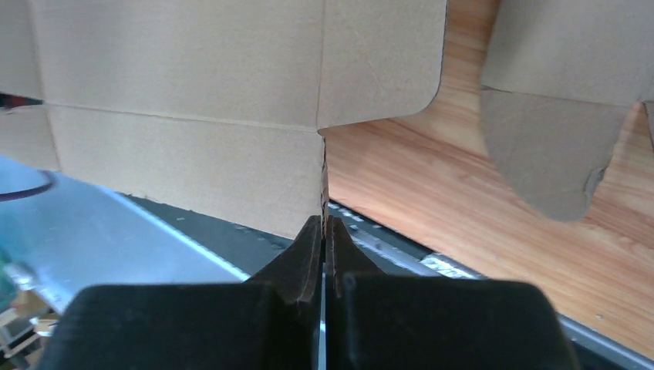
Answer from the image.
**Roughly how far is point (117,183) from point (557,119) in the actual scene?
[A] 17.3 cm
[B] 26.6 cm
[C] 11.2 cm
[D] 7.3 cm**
[B] 26.6 cm

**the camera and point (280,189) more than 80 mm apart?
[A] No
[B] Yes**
[B] Yes

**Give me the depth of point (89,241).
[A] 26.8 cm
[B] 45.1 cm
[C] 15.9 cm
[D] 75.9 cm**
[B] 45.1 cm

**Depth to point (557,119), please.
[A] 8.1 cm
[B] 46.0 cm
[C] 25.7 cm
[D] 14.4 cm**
[D] 14.4 cm

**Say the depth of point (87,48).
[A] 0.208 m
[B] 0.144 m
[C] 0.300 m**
[A] 0.208 m

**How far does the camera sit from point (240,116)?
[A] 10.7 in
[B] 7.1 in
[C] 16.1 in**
[B] 7.1 in

